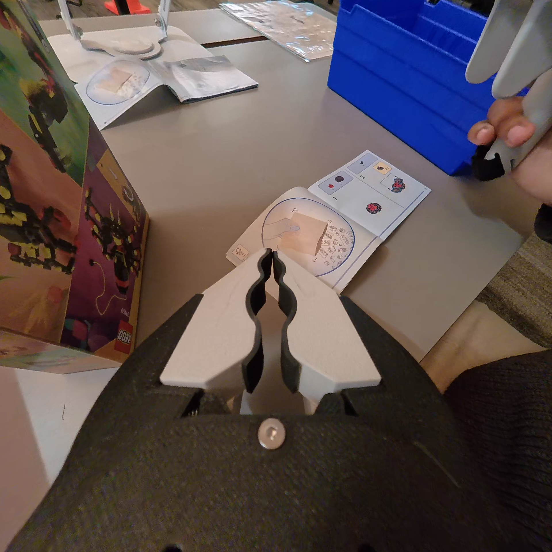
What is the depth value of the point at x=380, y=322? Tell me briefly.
The z-distance from the camera to the point at x=380, y=322 is 204 millimetres.
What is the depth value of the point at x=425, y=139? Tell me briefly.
The z-distance from the camera to the point at x=425, y=139 is 322 millimetres.
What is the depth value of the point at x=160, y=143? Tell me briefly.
The z-distance from the camera to the point at x=160, y=143 is 283 millimetres.
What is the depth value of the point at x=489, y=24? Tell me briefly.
The z-distance from the camera to the point at x=489, y=24 is 159 millimetres.
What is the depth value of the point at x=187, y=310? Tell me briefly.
The z-distance from the camera to the point at x=187, y=310 is 88 millimetres.
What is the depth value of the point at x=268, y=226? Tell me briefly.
The z-distance from the camera to the point at x=268, y=226 is 217 millimetres.
